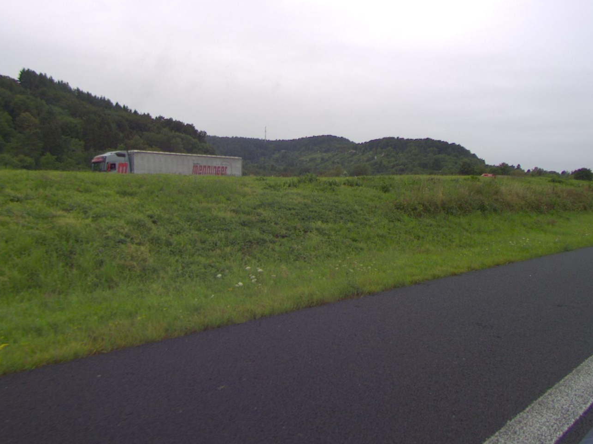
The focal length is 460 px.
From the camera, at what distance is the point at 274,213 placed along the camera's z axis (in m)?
13.2

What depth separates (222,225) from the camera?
1137cm

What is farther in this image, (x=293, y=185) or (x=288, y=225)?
(x=293, y=185)

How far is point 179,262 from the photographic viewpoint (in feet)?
29.2

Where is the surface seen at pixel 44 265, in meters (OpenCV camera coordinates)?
(-4.23, 0.71, 7.31)

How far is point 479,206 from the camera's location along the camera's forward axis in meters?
22.0

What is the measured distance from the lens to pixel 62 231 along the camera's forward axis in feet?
28.5

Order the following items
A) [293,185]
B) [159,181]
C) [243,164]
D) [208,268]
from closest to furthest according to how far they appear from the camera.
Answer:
[208,268], [159,181], [293,185], [243,164]

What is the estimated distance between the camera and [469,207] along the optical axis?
2132 cm

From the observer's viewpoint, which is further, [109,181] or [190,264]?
[109,181]

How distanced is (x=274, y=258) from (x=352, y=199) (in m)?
7.05

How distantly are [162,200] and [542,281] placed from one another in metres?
9.31

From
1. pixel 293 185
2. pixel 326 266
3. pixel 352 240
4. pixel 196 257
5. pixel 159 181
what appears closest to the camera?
pixel 196 257

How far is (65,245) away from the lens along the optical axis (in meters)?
7.97

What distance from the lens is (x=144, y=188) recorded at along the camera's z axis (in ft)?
46.8

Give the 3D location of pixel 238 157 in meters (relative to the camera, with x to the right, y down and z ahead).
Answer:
(-6.31, -6.74, 48.53)

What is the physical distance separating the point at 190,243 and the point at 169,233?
809mm

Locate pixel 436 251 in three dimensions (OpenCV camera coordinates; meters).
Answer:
(3.91, 0.81, 13.60)

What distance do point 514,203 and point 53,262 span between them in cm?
2351

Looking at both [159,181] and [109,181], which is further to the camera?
[159,181]

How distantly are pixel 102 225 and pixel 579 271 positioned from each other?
33.3ft

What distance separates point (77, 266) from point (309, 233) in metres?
6.70

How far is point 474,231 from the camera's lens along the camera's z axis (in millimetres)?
18552
